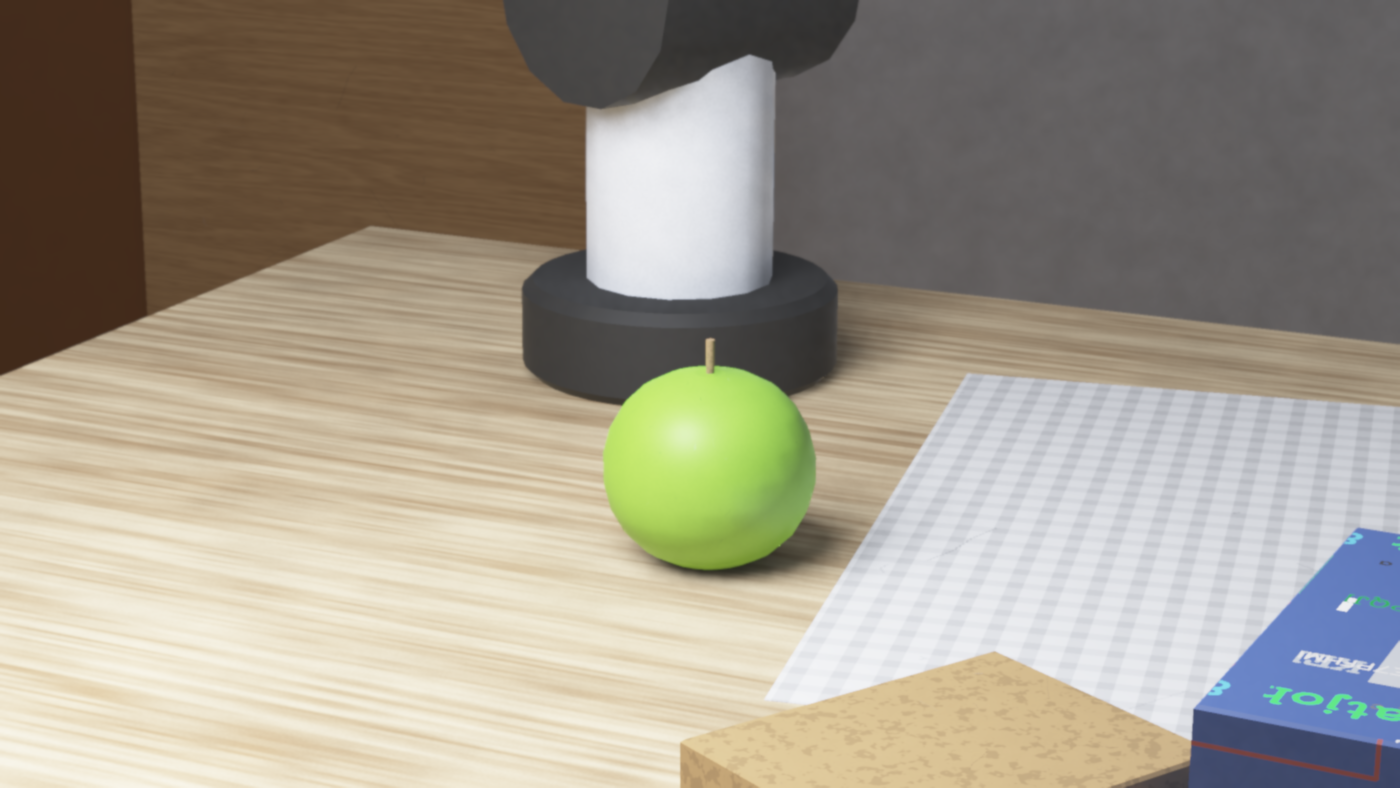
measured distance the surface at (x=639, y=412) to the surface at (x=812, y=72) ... 2398 millimetres.
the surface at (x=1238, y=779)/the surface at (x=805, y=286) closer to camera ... The surface at (x=1238, y=779).
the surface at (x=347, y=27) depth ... 2093 millimetres.
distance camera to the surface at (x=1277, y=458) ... 955 millimetres.
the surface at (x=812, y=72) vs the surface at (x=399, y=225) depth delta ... 1077 millimetres.
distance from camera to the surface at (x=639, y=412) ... 831 millimetres.
